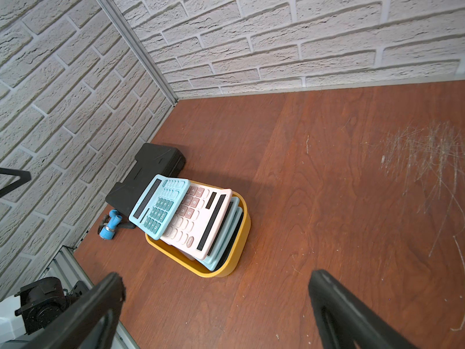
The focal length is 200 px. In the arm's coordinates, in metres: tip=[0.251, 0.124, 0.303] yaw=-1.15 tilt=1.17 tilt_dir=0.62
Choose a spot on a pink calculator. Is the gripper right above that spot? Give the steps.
Pink calculator: pixel (202, 220)
Spot straight below the gripper: (300, 320)
Gap right in the image ~ -0.123 m
Gap up in the image ~ 0.133 m
Image right, in the arm's axes = (cos(yaw), sin(yaw)) = (cos(-1.15), sin(-1.15)) = (0.408, -0.913)
Image up, in the arm's axes = (-sin(yaw), cos(yaw)) = (0.913, 0.408)
Move = gap right * image right + gap up * image up = -0.123 * (0.408, -0.913) + 0.133 * (0.913, 0.408) = (0.071, 0.167) m
Target = tip + move = (0.251, 0.124) + (0.071, 0.167) = (0.322, 0.291) m
Length of the move = sqrt(0.071**2 + 0.167**2) = 0.181 m
Lined up (within 0.02 m)? 0.181 >= 0.02, so no
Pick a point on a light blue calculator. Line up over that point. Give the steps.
Light blue calculator: pixel (159, 205)
Spot straight below the gripper: (300, 320)
Gap right in the image ~ -0.215 m
Gap up in the image ~ 0.174 m
Image right, in the arm's axes = (cos(yaw), sin(yaw)) = (cos(-1.15), sin(-1.15)) = (0.408, -0.913)
Image up, in the arm's axes = (-sin(yaw), cos(yaw)) = (0.913, 0.408)
Move = gap right * image right + gap up * image up = -0.215 * (0.408, -0.913) + 0.174 * (0.913, 0.408) = (0.071, 0.267) m
Target = tip + move = (0.251, 0.124) + (0.071, 0.267) = (0.322, 0.391) m
Length of the move = sqrt(0.071**2 + 0.267**2) = 0.276 m
Lined up before the move (within 0.02 m)? 0.276 >= 0.02, so no
